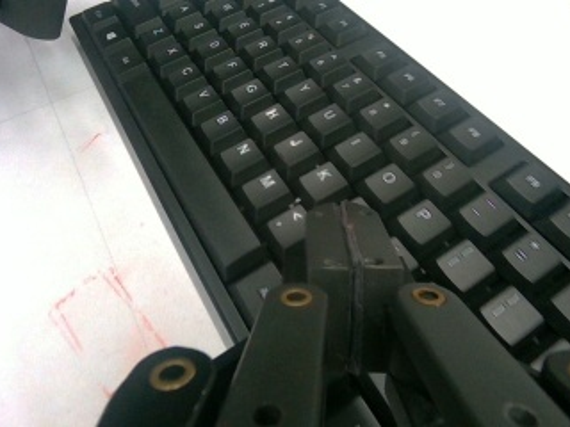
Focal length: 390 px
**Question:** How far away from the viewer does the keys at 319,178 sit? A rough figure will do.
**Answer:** 14 centimeters

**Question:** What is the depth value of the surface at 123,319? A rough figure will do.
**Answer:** 14 centimeters

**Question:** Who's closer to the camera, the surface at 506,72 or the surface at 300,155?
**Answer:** the surface at 300,155

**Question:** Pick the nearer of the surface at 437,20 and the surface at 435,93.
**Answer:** the surface at 435,93

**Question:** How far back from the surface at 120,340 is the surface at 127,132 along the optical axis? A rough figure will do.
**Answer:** 3 centimeters

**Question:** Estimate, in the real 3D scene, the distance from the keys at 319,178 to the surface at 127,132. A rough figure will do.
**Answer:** 9 centimeters

